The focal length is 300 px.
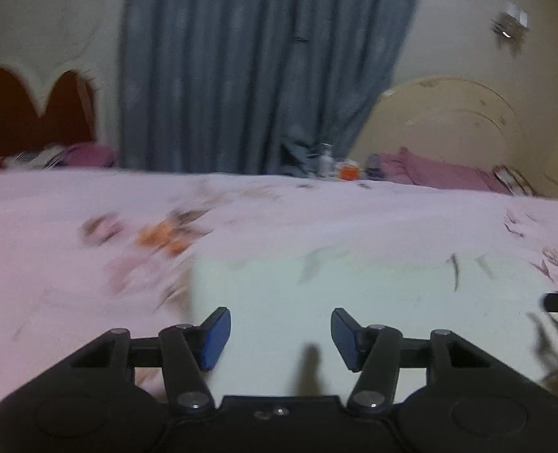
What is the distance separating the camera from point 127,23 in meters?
0.989

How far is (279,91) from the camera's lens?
4.303 ft

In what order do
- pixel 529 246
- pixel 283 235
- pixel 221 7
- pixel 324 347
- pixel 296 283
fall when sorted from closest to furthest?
pixel 324 347, pixel 296 283, pixel 283 235, pixel 529 246, pixel 221 7

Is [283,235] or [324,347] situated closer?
[324,347]

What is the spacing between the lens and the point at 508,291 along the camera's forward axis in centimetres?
25.8

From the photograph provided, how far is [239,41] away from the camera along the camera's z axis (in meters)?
1.163

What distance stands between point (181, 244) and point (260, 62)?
1.227m

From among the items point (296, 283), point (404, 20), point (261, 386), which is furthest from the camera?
point (404, 20)

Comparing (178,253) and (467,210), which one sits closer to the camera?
(178,253)

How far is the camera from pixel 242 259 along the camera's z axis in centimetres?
24.8

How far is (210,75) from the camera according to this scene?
122.0 cm

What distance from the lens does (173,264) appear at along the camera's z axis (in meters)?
0.227

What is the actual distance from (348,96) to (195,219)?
1354mm

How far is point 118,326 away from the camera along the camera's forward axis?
170 millimetres

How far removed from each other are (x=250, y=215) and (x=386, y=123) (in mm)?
1455

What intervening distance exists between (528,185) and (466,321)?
2.322 metres

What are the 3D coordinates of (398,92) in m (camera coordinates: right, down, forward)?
(0.648, -0.745, 1.422)

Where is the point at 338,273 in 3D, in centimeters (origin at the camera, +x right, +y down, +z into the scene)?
(5.1, 4.0, 25.0)

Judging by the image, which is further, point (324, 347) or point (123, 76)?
point (123, 76)

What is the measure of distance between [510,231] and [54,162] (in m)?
1.573

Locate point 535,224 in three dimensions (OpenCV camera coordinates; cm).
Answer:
(53.8, -1.4, 45.0)

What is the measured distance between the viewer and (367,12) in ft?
3.831

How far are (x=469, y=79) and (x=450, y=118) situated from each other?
12.46 inches
